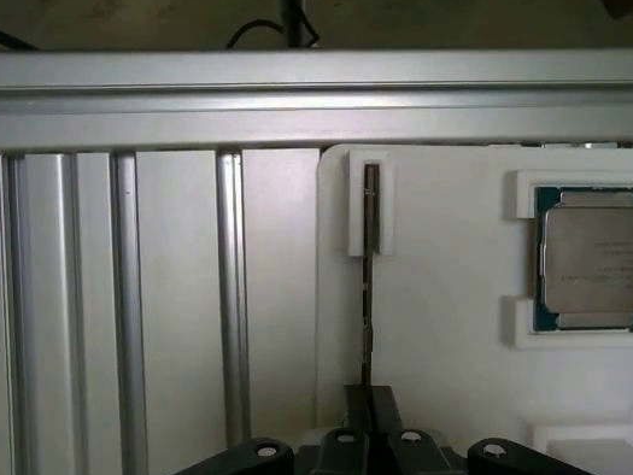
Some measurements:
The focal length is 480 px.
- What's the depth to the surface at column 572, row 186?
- approximately 16.7 centimeters
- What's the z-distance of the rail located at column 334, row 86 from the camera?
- approximately 18.3 centimeters
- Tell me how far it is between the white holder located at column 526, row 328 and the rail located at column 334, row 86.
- approximately 11.6 centimeters
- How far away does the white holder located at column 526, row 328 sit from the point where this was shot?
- approximately 17.0 centimeters
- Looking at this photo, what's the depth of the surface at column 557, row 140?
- approximately 18.4 centimeters
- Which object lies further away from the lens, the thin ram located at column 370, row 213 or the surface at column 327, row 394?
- the surface at column 327, row 394
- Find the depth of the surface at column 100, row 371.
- approximately 18.4 centimeters
